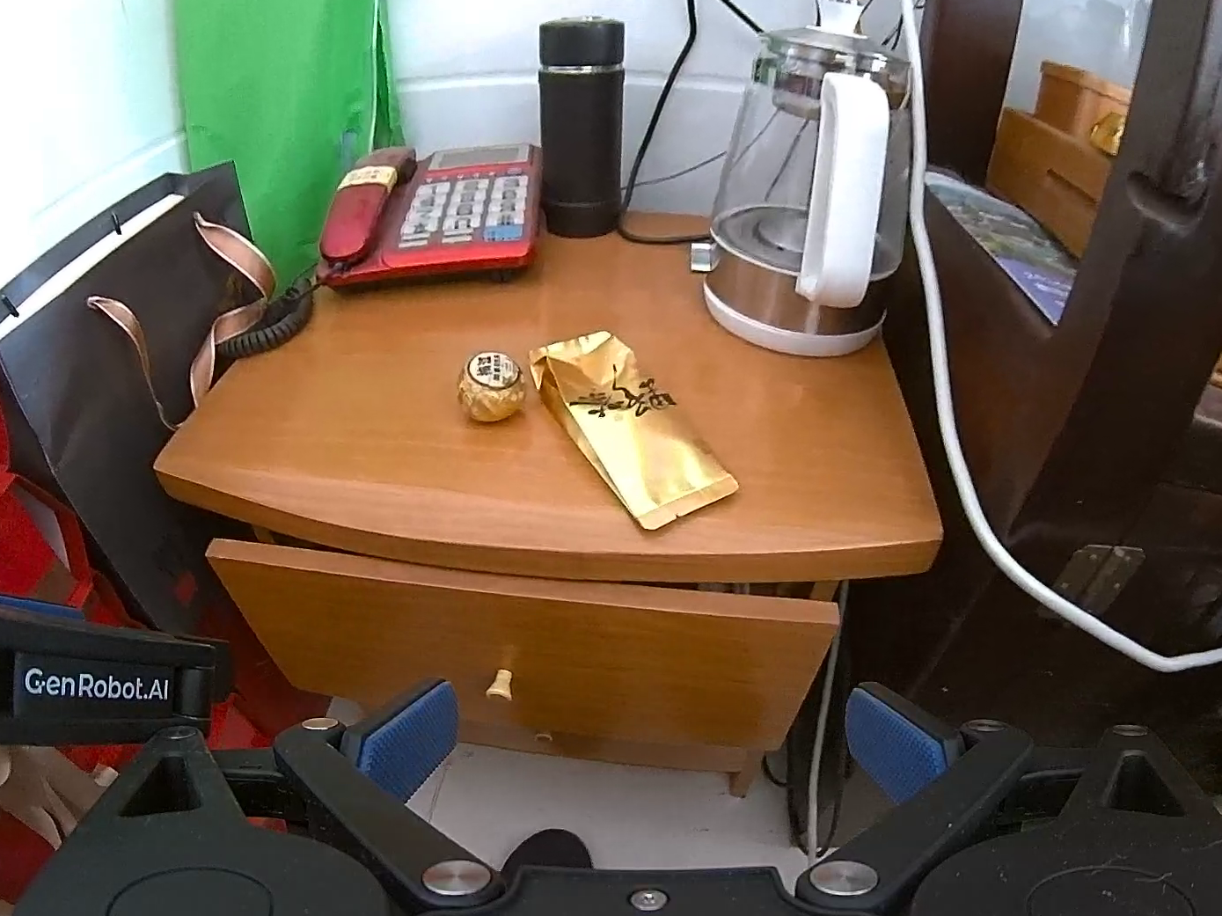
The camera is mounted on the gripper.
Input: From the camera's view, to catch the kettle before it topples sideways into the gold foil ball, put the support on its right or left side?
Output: left
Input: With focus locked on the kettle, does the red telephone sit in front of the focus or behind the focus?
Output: behind the focus
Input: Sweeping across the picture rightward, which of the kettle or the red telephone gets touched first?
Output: the red telephone
